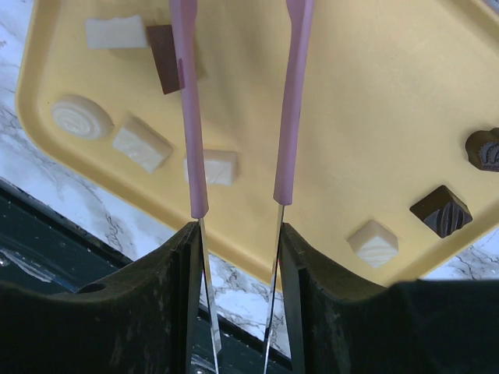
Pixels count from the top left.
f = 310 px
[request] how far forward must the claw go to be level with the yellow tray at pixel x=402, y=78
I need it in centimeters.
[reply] 7.8 cm.
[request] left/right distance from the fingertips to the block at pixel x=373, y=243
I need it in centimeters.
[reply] It's 9.1 cm right.
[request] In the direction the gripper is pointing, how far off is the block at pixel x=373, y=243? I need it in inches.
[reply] Roughly 1.1 in.
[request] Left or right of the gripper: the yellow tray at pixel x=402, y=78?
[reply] Hmm, right.
